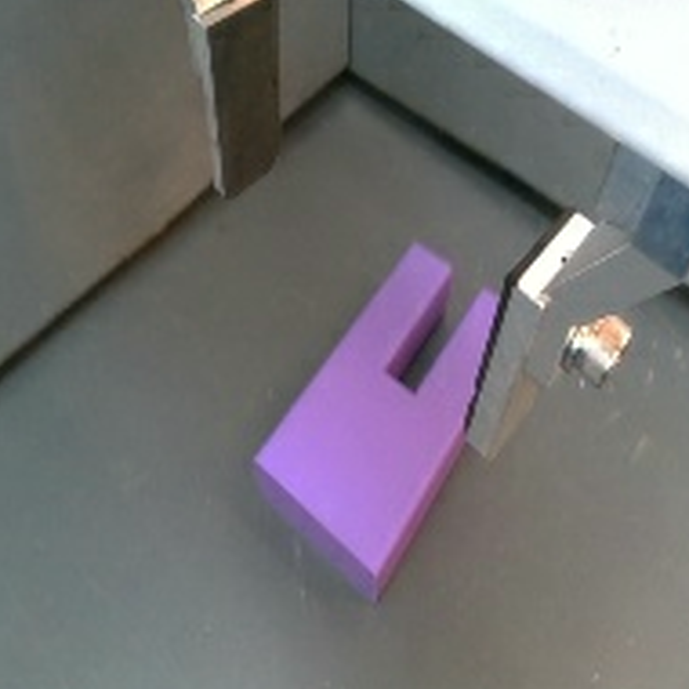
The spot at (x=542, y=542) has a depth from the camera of 7.9 in.
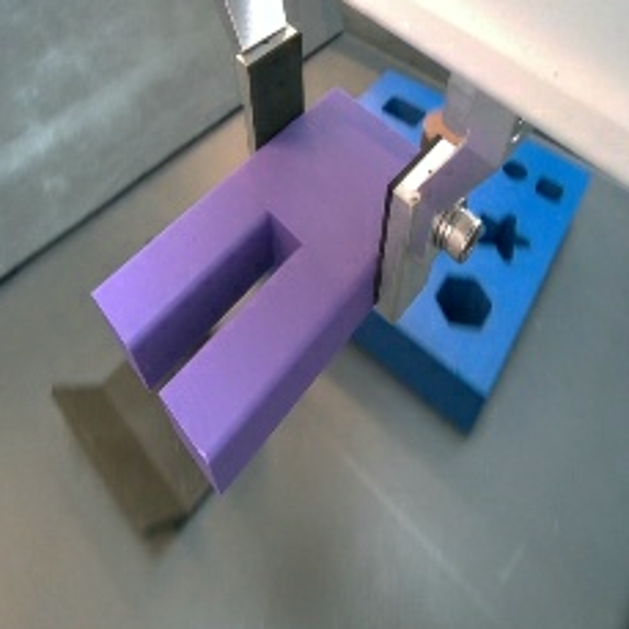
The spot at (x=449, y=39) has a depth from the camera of 2.9 in.
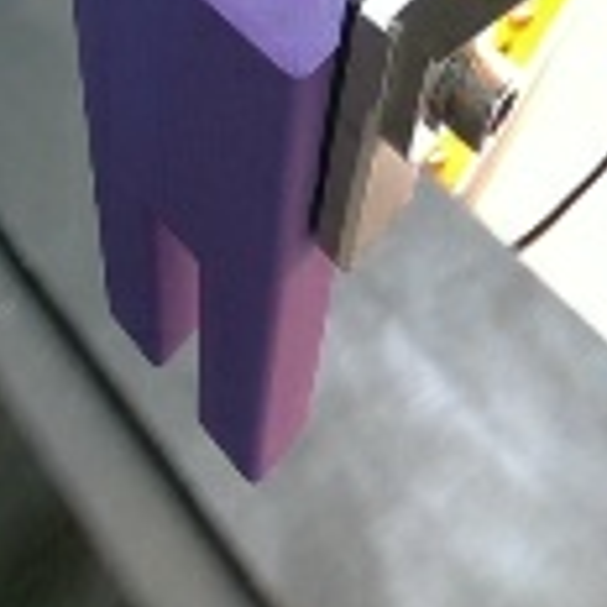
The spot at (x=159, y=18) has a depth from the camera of 4.8 in.
